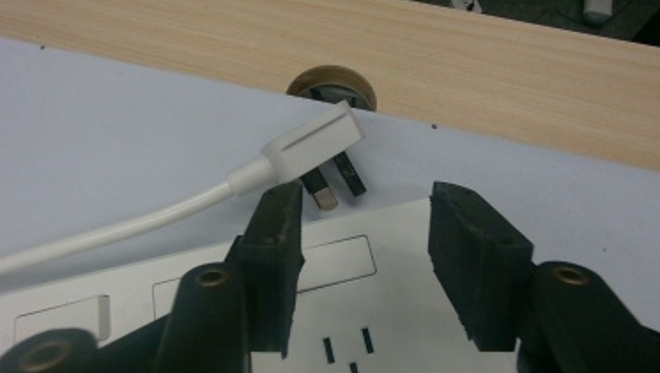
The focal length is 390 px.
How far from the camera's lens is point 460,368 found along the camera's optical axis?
117 mm

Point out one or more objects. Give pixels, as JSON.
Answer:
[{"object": "round brown cable grommet", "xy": [330, 78]}]

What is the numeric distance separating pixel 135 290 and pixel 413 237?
3.71 inches

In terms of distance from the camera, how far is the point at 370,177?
166mm

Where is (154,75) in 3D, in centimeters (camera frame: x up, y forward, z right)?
(5.5, 19.0, -8.6)

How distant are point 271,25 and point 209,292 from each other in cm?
20.2

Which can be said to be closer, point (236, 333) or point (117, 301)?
point (236, 333)

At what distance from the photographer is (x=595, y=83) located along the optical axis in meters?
0.214

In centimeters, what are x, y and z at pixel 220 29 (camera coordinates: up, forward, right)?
(9.4, 23.0, -6.5)

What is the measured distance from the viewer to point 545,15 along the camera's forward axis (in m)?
1.015

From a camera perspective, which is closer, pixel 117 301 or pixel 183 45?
pixel 117 301

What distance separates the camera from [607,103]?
0.209 metres

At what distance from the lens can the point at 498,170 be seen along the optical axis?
6.59 inches

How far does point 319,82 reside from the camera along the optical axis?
0.709 feet

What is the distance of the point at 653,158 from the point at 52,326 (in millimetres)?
274

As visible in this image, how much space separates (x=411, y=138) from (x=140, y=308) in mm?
126

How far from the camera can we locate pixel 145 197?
16.6 cm

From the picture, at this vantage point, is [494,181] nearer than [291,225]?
No
